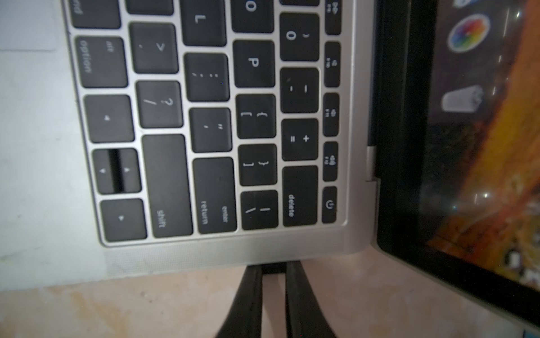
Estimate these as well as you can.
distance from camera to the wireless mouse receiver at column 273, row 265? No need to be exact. around 9cm
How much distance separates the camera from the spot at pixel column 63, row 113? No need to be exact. around 7cm
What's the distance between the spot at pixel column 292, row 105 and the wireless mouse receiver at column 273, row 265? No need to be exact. around 7cm
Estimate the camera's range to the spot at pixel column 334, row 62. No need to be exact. around 8cm
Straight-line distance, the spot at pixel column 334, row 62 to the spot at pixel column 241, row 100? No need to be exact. around 4cm
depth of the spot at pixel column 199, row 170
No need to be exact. around 8cm
